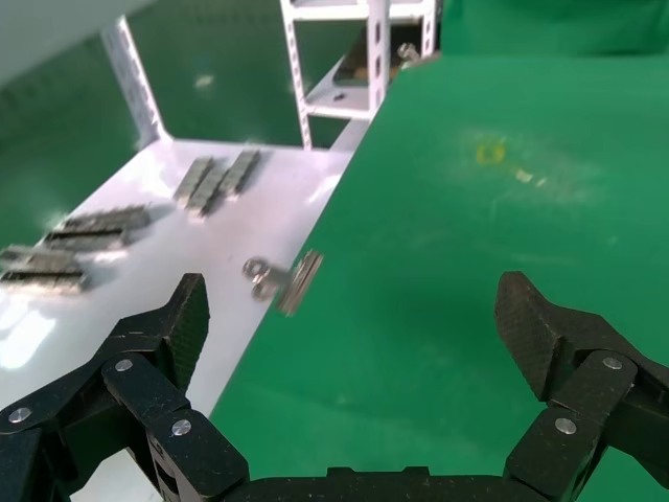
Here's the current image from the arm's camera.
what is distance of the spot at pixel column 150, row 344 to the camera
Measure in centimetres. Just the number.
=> 11.3
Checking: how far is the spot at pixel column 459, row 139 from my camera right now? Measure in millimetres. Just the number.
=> 531
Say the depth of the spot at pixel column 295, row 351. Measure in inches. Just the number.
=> 13.4
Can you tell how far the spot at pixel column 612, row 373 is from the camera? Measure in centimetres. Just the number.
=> 10.2
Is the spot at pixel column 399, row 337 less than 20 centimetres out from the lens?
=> No.
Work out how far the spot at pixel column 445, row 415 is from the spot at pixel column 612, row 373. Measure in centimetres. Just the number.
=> 21.1
